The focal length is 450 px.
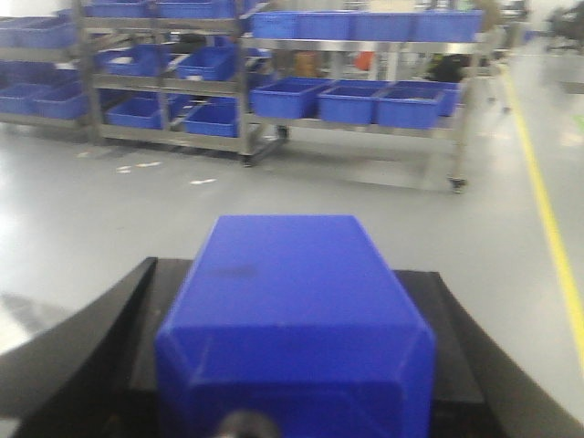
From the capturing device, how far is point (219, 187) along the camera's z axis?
2825 mm

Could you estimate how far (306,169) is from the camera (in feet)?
9.98

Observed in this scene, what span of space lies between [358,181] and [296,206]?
50.6cm

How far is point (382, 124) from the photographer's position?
8.273ft

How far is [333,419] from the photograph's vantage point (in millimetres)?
65

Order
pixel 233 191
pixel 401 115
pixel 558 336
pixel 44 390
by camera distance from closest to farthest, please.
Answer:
pixel 44 390 < pixel 558 336 < pixel 401 115 < pixel 233 191

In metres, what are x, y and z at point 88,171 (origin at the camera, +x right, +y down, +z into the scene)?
(-1.324, -0.189, 3.098)

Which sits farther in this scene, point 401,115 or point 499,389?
point 401,115

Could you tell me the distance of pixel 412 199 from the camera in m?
2.58

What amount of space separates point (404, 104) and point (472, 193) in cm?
67.0

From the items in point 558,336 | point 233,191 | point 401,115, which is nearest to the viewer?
point 558,336

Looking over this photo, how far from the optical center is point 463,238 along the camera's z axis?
7.141ft

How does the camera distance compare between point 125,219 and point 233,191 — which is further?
point 233,191

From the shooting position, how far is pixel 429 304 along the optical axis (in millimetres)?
95

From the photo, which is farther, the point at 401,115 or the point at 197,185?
the point at 197,185

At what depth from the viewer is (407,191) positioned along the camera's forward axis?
267.9 centimetres

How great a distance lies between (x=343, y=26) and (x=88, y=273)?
180.5 cm

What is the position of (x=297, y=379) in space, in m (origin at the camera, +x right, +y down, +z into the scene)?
(0.002, 0.026, 0.066)

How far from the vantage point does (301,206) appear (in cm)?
258.3

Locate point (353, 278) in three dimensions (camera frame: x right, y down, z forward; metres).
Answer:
(0.014, 0.015, 0.086)

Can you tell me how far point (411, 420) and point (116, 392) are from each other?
50mm

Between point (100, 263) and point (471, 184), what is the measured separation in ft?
6.89

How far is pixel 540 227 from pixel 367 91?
1.22 metres
